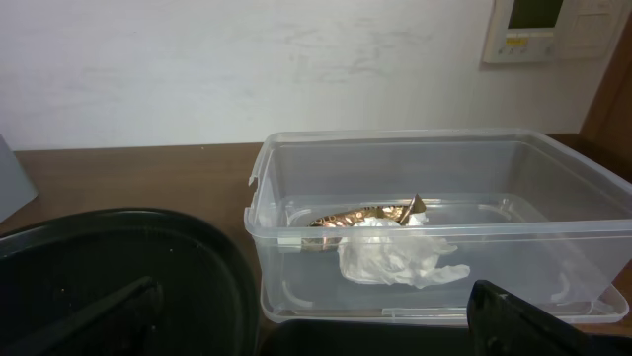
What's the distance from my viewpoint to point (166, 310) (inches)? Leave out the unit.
11.5
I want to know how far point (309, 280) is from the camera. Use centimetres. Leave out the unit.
28.8
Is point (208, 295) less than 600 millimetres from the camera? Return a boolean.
True
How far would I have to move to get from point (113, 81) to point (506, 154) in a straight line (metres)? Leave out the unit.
0.635
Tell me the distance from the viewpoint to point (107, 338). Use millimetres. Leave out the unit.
71
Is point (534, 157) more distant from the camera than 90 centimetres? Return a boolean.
False
